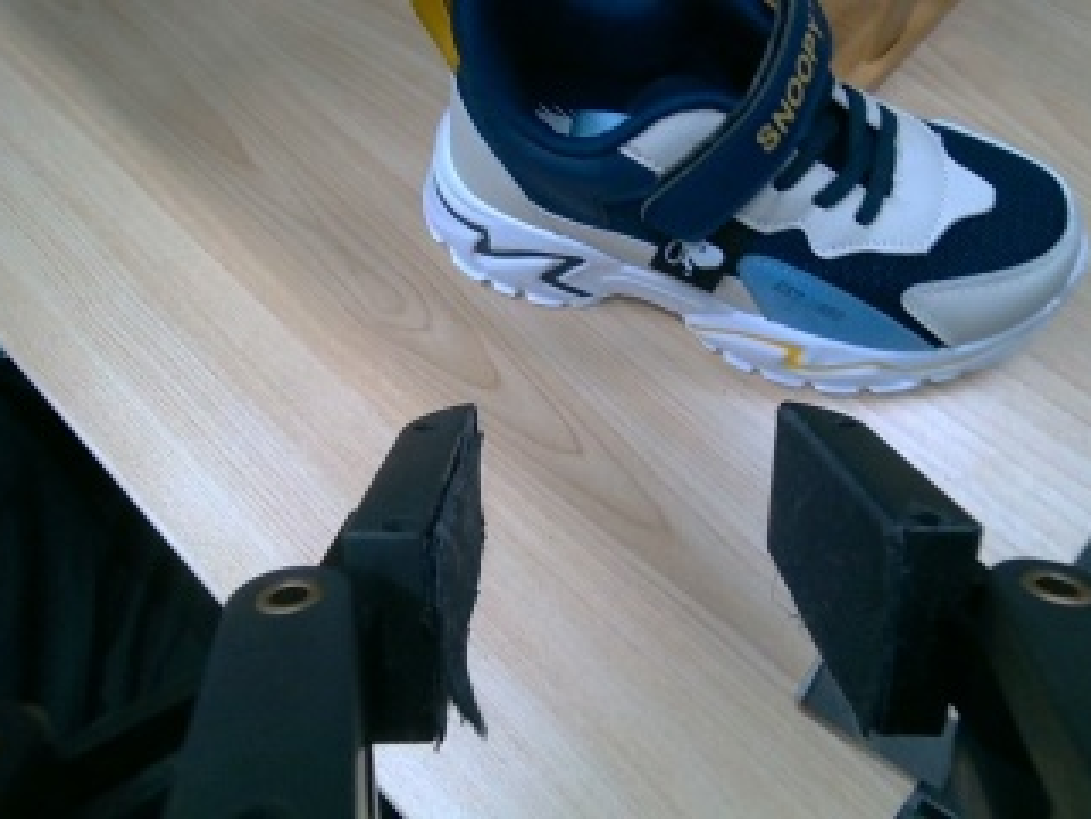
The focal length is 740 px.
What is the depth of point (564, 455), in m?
0.255
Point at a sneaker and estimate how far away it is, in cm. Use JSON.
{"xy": [666, 168], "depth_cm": 20.0}
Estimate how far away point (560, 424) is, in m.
0.259
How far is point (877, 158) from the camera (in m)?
0.219
